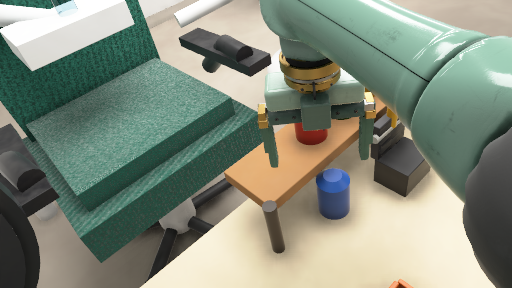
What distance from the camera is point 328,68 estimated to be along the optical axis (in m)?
0.374

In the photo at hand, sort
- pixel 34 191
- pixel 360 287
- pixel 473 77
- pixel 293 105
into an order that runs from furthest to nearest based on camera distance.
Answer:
pixel 34 191 > pixel 360 287 > pixel 293 105 > pixel 473 77

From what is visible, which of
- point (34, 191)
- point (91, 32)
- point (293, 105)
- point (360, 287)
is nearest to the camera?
point (293, 105)

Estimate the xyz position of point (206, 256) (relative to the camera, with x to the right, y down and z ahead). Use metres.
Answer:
(-0.091, 0.206, 0.667)

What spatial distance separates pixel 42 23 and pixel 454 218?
3.949ft

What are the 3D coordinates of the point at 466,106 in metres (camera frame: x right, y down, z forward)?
(0.100, -0.018, 0.173)

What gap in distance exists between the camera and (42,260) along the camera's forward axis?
1797mm

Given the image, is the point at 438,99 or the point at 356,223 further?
the point at 356,223

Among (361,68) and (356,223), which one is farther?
(356,223)

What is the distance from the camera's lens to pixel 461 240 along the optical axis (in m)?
0.607

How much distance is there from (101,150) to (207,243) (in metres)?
0.695

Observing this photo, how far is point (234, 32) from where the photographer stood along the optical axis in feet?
11.163

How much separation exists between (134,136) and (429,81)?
3.793 feet

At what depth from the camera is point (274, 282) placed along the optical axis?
0.607 m

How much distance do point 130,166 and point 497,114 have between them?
1114 mm

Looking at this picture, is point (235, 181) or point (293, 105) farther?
point (235, 181)

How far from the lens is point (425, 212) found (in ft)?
2.158

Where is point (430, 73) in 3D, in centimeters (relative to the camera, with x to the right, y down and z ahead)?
(9.6, -3.9, 20.1)

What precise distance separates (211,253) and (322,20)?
0.503 meters

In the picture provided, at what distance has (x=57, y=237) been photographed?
6.208 ft

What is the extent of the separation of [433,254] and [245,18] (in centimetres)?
335.0

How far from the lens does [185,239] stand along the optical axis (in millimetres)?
1746

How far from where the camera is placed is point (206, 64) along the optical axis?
1.430 m
